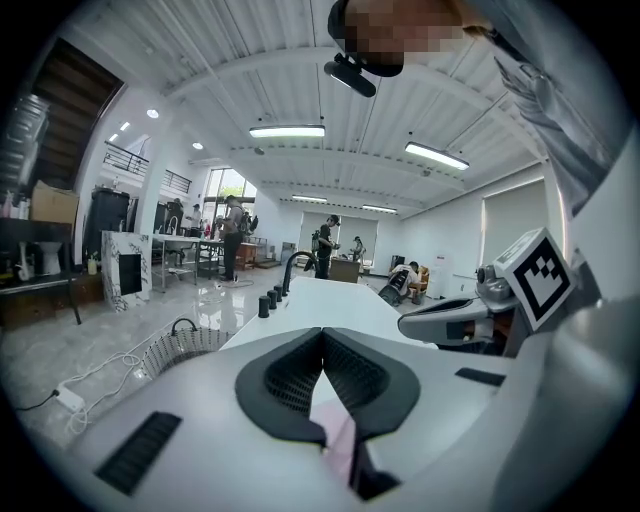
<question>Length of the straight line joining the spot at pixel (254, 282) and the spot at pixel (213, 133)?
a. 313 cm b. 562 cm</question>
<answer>a.</answer>
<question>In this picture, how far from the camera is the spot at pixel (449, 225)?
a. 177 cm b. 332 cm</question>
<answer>b.</answer>
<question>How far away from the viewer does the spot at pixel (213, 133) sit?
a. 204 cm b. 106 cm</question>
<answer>a.</answer>
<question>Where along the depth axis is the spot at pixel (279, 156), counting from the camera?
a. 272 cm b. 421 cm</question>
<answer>a.</answer>
